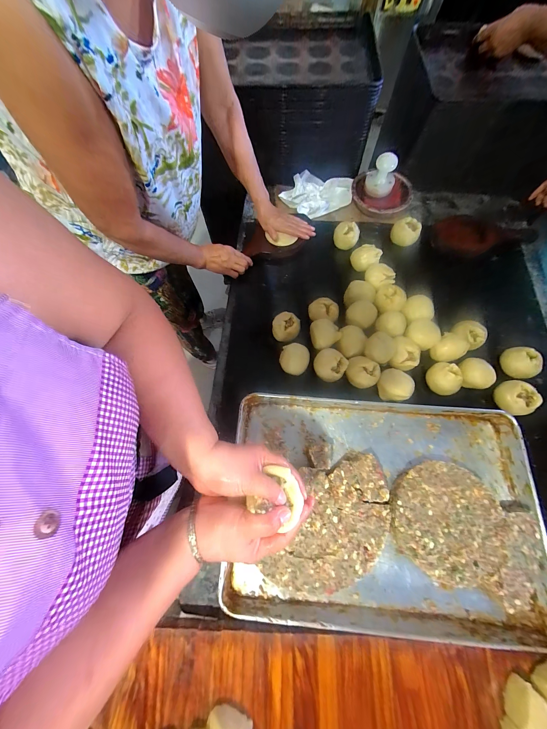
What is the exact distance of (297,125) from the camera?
73.7 centimetres

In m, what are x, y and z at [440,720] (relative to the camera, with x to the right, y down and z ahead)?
(0.268, 0.572, 0.396)

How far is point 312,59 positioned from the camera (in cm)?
72.8

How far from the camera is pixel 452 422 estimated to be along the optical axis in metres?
0.573

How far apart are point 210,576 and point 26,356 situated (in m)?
0.548

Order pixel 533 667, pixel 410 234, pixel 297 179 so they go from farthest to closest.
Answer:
pixel 297 179 → pixel 410 234 → pixel 533 667

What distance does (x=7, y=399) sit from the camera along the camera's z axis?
15.4 cm

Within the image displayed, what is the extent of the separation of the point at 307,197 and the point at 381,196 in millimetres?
252

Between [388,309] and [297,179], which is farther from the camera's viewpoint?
[297,179]

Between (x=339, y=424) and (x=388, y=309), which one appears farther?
(x=388, y=309)

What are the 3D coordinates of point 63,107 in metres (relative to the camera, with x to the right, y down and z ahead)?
(-0.242, -0.296, 0.284)

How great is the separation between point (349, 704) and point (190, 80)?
111.3cm

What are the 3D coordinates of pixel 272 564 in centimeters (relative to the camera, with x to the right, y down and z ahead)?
(-0.2, 36.2, 44.6)

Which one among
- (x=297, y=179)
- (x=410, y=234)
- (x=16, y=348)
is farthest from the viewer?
(x=297, y=179)

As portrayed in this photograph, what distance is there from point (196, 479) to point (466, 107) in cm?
106.0

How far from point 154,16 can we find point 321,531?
864 mm

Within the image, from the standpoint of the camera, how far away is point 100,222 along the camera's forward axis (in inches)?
17.43

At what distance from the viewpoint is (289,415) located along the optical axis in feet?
1.933

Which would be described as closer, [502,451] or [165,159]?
[165,159]

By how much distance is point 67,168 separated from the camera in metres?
0.342

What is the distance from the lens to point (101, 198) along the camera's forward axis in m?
0.378

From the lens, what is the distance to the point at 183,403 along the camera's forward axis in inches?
12.03

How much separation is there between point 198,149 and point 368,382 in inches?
24.30
